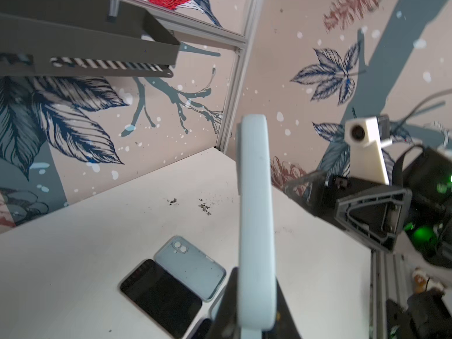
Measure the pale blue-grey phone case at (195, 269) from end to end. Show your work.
Real size ~ 15.3 cm
Edge pixels: (164, 245), (218, 288)
Size in the image = sqrt((218 - 164)**2 + (288 - 245)**2) = 69 px
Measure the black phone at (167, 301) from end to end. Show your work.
Real size ~ 14.5 cm
Edge pixels: (133, 271), (191, 322)
Size in the image = sqrt((191 - 133)**2 + (322 - 271)**2) = 77 px
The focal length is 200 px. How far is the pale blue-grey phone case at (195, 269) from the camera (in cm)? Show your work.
Depth = focal length * real size / size in the image = 200 * 15.3 / 69 = 44.3 cm
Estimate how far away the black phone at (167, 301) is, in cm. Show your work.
Depth = focal length * real size / size in the image = 200 * 14.5 / 77 = 37.7 cm
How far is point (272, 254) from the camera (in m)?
0.061
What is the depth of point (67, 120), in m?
0.414
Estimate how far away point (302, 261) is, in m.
0.539
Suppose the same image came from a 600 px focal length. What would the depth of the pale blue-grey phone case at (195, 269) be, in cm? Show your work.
Depth = focal length * real size / size in the image = 600 * 15.3 / 69 = 133.0 cm
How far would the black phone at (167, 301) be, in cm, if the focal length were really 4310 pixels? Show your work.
Depth = focal length * real size / size in the image = 4310 * 14.5 / 77 = 811.6 cm
